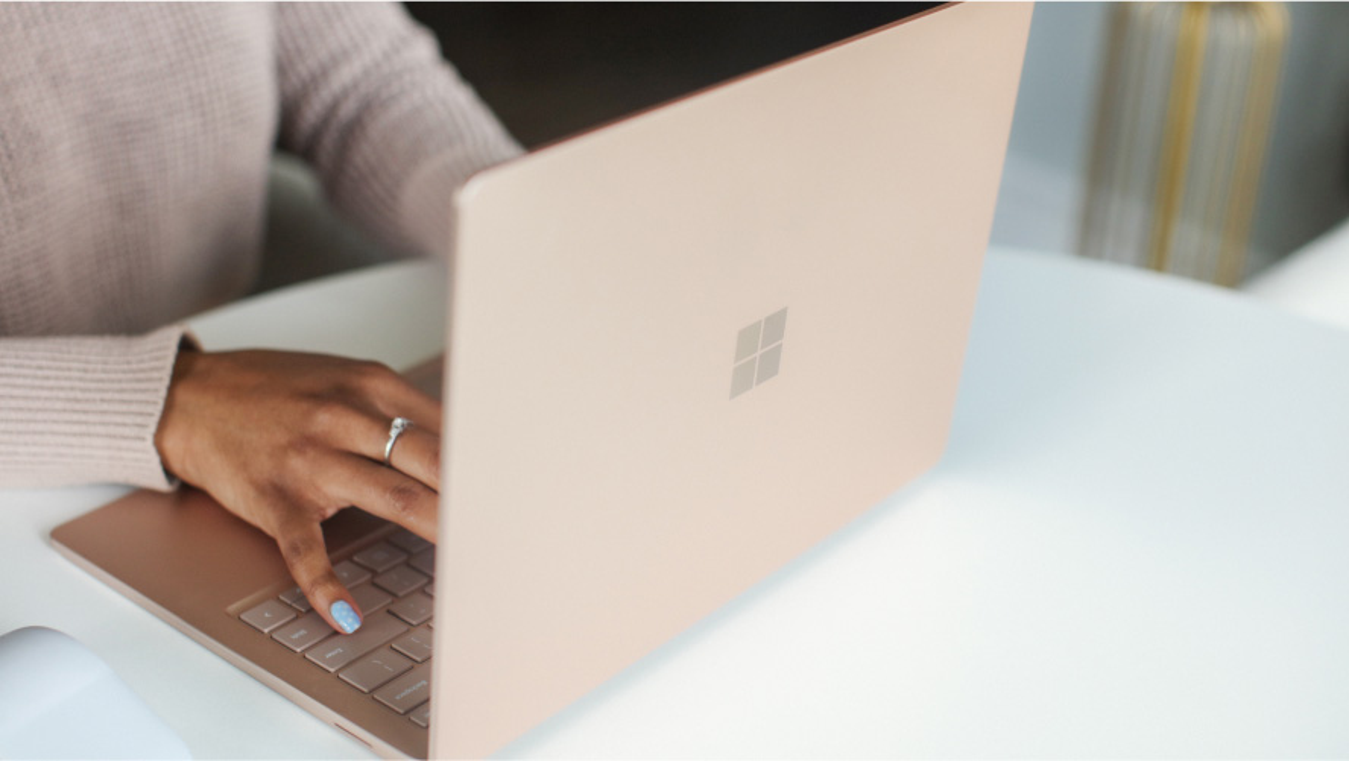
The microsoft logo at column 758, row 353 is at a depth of 27 in.
